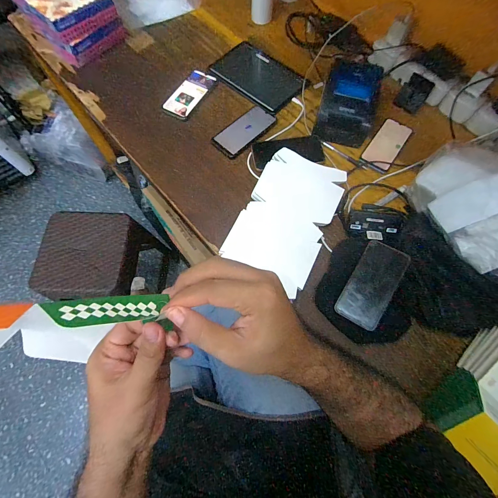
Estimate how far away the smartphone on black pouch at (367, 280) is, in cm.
50.8
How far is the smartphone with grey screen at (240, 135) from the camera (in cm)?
67.3
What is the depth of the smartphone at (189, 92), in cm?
71.5
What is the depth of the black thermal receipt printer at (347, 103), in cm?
64.1
